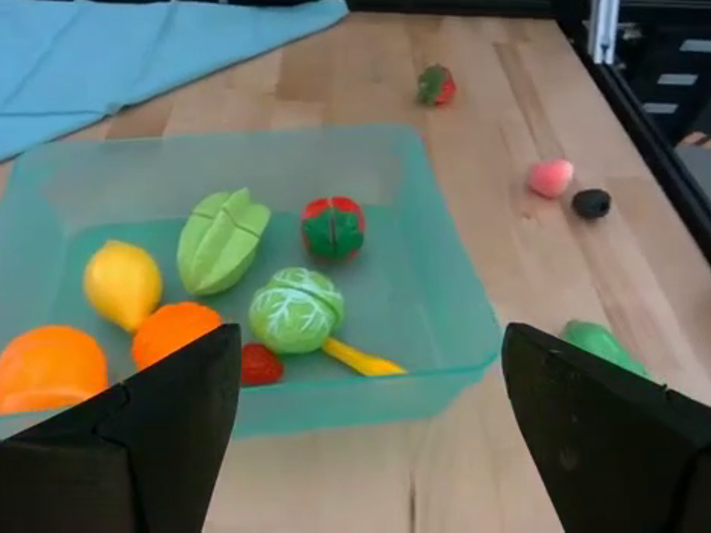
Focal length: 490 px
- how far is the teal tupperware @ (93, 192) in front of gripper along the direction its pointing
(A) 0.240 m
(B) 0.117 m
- A
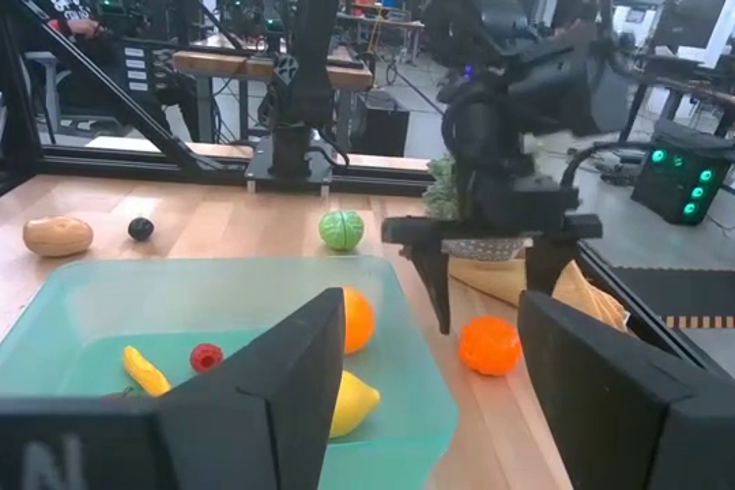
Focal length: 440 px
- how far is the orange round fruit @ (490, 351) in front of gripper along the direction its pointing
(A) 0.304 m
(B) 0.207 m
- B
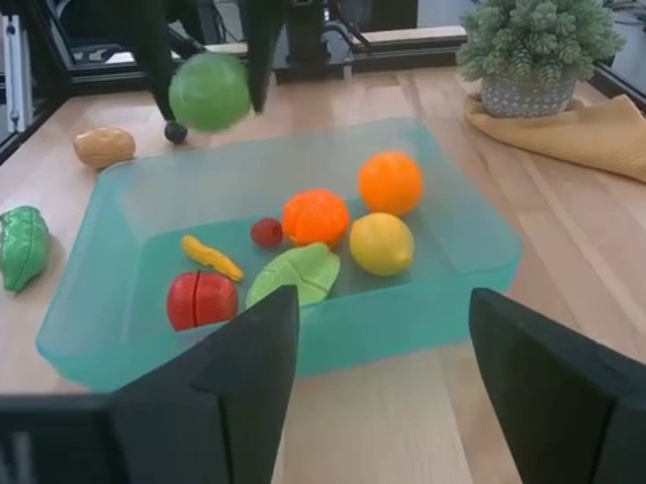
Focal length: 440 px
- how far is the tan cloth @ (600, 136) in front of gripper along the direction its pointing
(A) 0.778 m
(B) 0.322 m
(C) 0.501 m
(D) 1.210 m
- B
